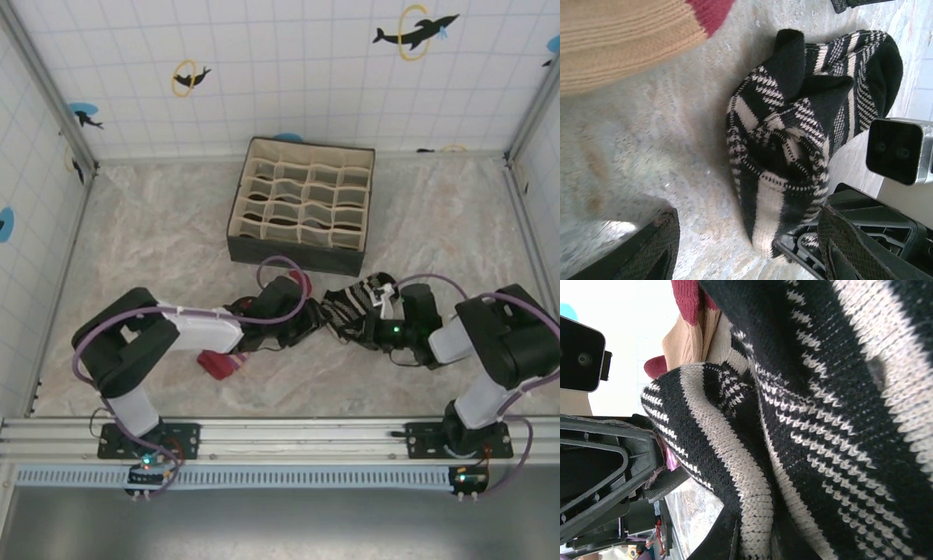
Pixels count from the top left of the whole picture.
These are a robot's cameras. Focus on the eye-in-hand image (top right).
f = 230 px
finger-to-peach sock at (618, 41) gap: 0.077 metres
